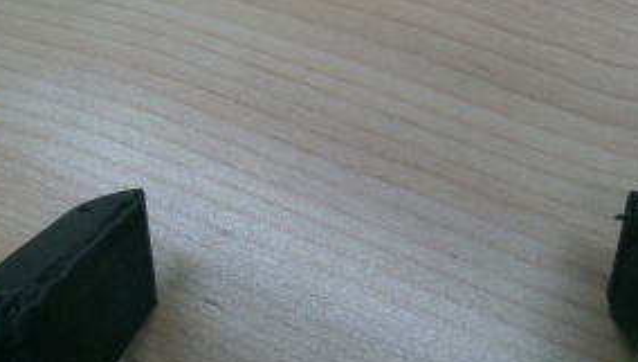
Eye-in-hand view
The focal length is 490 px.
Of pixel [573, 324] and pixel [311, 93], the one in front from the camera's view is pixel [573, 324].
Pixel [223, 246] sits 103 mm from the camera.
In this image, the depth of pixel [88, 149] is roughly 115 mm.
The camera is separated from pixel [326, 318] by 96 mm.
